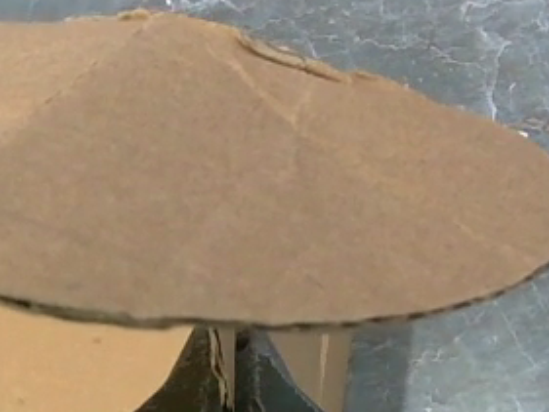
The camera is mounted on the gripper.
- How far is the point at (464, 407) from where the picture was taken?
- 0.314 meters.
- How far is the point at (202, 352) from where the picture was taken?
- 0.123 meters.
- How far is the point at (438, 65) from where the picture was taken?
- 0.347 meters.
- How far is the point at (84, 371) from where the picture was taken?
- 0.341 meters.
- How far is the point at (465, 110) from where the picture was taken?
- 0.340 meters.
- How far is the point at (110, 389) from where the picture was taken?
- 0.337 meters.
